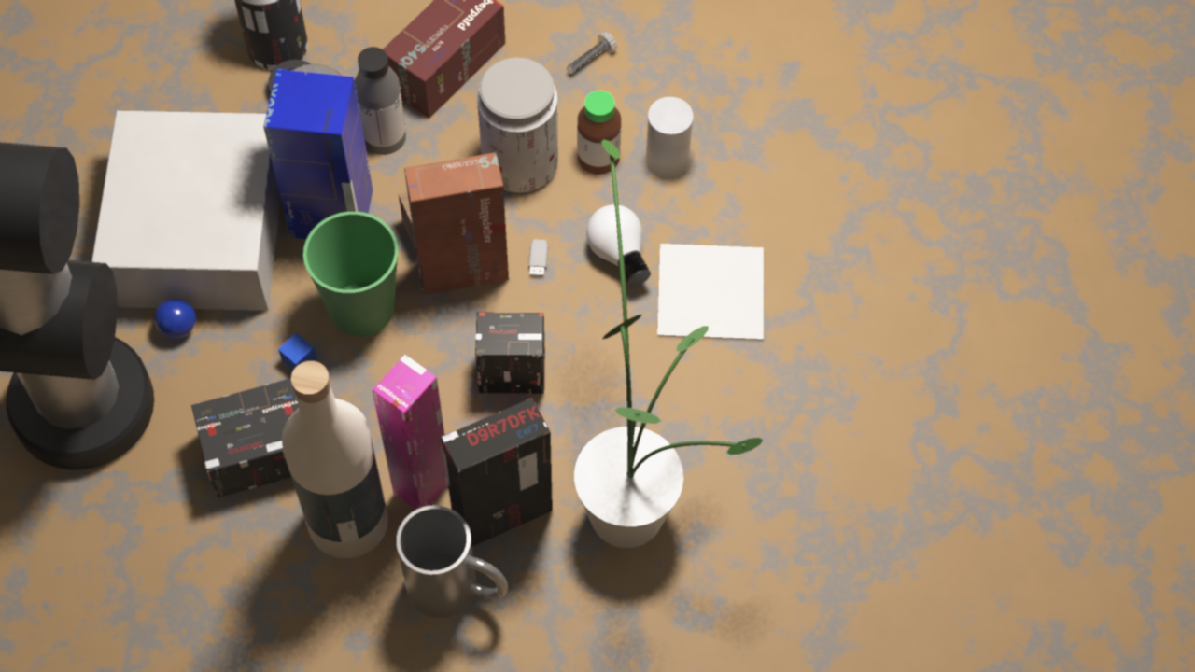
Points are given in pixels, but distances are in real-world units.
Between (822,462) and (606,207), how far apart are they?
335 millimetres

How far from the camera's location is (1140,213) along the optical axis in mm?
2014

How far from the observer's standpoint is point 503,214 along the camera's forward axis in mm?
1856

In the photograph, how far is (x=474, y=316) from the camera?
6.393 ft

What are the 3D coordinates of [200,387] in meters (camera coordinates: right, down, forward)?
(-0.390, 0.051, 1.908)

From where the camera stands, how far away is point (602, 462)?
177.7 cm

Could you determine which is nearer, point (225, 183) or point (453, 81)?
point (225, 183)

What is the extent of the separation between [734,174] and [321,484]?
0.600 metres

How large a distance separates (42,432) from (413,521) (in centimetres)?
38.5

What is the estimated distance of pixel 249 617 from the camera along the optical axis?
179.8 cm

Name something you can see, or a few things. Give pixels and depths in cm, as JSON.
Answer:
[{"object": "tile", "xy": [711, 291], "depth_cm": 196.1}, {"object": "box", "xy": [316, 147], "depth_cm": 183.3}]

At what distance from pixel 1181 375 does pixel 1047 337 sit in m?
0.135

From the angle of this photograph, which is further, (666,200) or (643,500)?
(666,200)

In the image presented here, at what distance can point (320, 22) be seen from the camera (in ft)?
6.949

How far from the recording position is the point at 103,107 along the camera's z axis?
2063 millimetres

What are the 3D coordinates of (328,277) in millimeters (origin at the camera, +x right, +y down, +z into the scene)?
(-266, -58, 1921)

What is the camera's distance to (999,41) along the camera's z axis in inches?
83.29

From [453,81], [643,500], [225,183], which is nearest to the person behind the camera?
[643,500]
